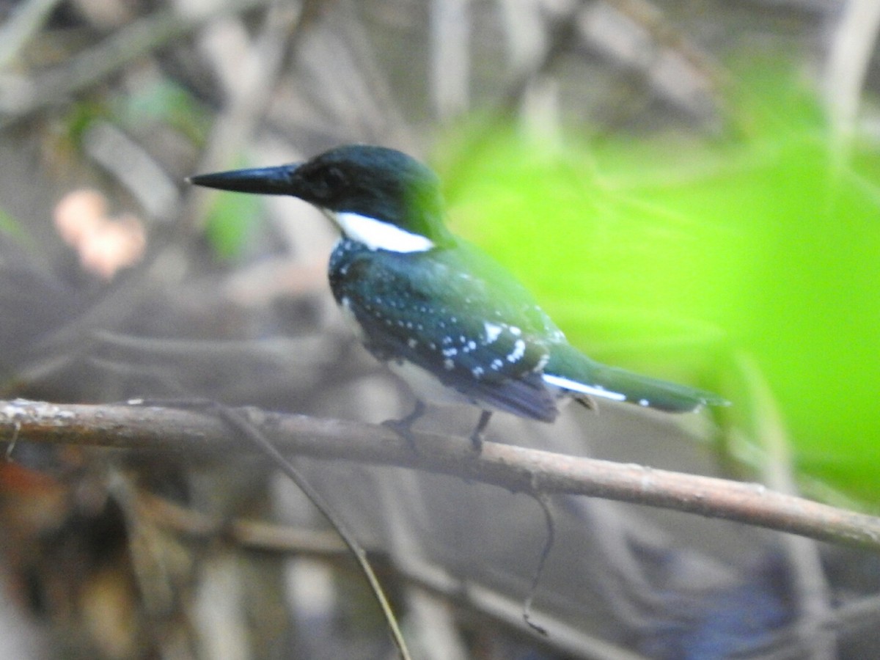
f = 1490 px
[request] How wide is the green kingfisher from the gripper's point of view? Reply in plain English.
[reply] Around 0.065m across.
[request] Let me know the depth of the green kingfisher. Reply in plain English.
[reply] I'd estimate 0.511m.
